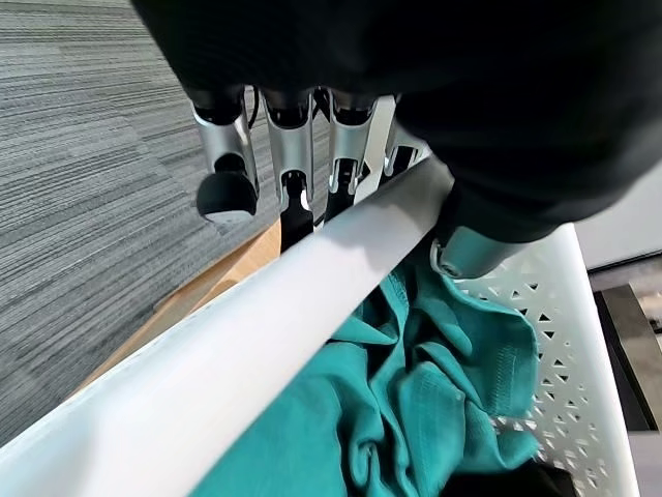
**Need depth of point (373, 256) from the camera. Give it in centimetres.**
I'd estimate 8.8 cm.

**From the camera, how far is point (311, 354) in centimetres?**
The camera is 7.5 cm from point (311, 354).

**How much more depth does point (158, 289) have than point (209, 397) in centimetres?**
By about 59.9 cm.

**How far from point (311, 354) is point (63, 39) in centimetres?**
Around 102.9 cm, point to point.

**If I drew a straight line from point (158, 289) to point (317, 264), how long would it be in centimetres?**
roughly 68.5 cm

